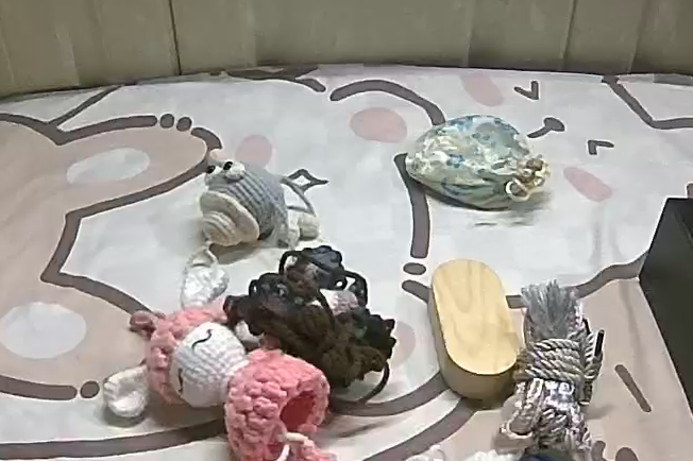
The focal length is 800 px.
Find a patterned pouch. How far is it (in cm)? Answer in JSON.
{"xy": [475, 163], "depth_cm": 55.0}
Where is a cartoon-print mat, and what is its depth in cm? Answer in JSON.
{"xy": [7, 242], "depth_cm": 56.0}
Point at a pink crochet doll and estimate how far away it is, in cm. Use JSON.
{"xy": [231, 380], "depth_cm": 41.4}
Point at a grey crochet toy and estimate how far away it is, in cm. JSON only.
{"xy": [241, 205], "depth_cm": 51.4}
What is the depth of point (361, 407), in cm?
44.3
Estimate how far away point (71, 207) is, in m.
0.584
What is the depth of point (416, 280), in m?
0.511
